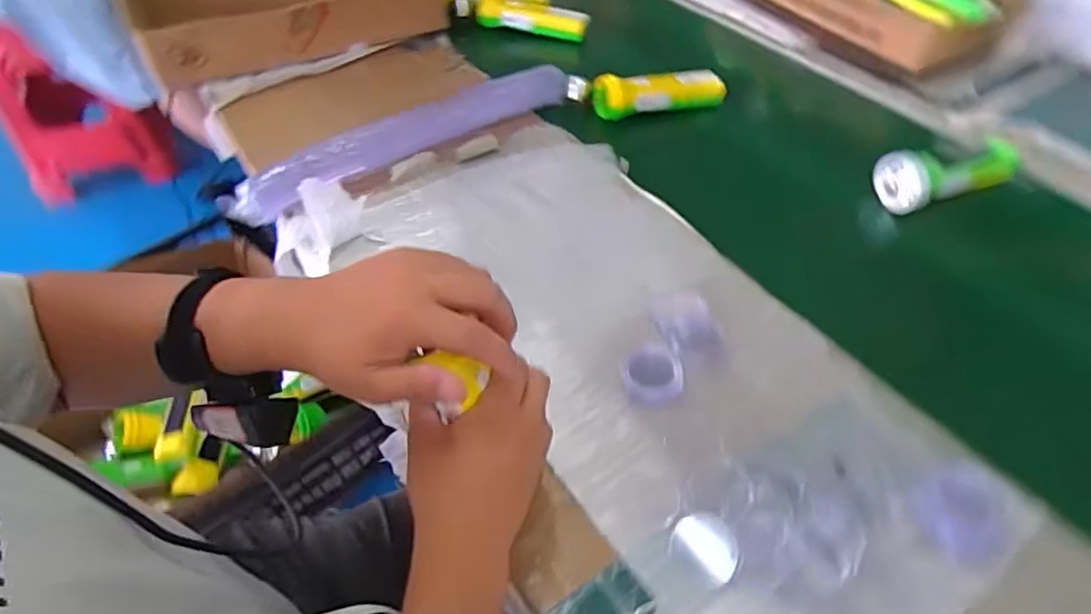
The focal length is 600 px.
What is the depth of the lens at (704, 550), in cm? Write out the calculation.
Endpoints: (676, 522), (735, 574)
Physical span ≈ 5.3 cm
Span in pixels = √((735 - 676)² + (574 - 522)²) = 79 px
Distance from the camera = focal length × physical span / span in pixels = 600 × 5.3 / 79 = 40.3 cm
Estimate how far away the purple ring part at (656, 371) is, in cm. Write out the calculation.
Endpoints: (620, 374), (684, 374)
Physical span ≈ 5.1 cm
Span in pixels = 684 - 620 = 64 px
Distance from the camera = focal length × physical span / span in pixels = 600 × 5.1 / 64 = 47.8 cm
